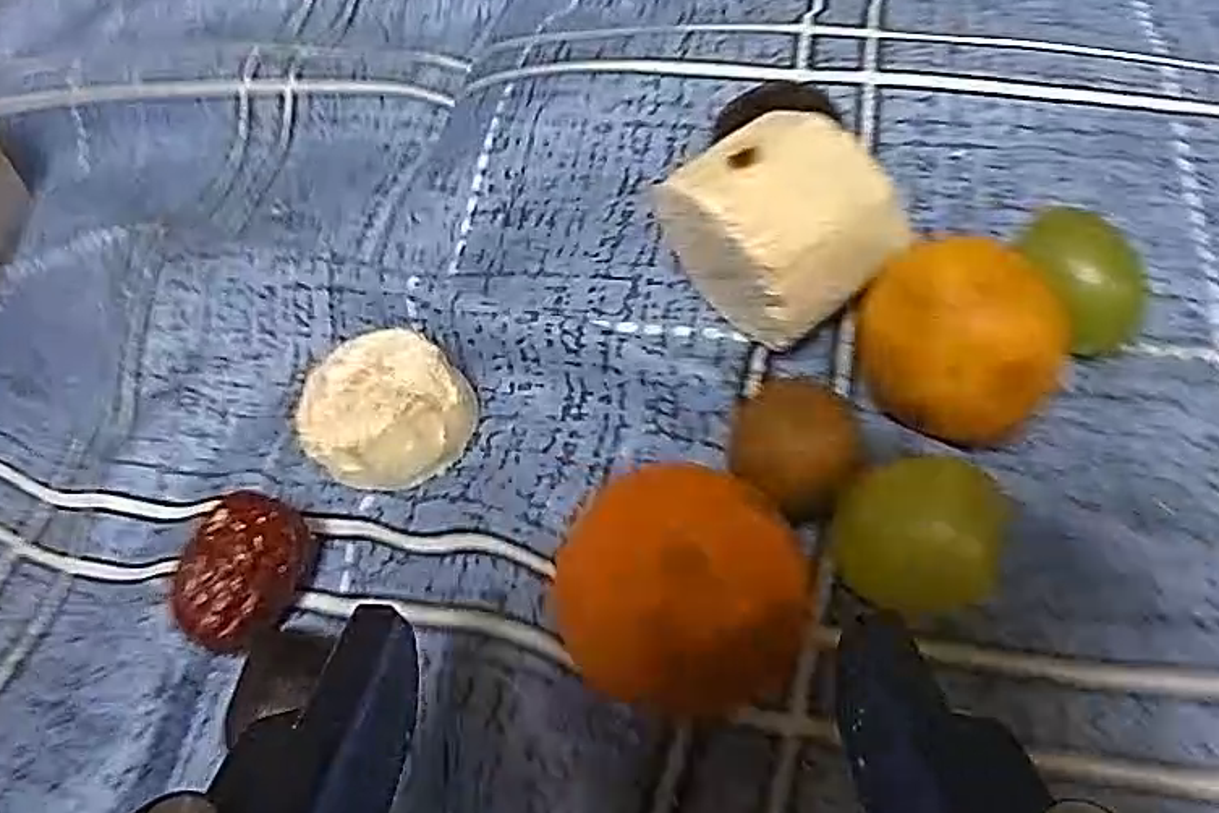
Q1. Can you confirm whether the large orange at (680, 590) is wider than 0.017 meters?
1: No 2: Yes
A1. 2

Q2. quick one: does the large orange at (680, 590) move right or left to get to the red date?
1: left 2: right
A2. 1

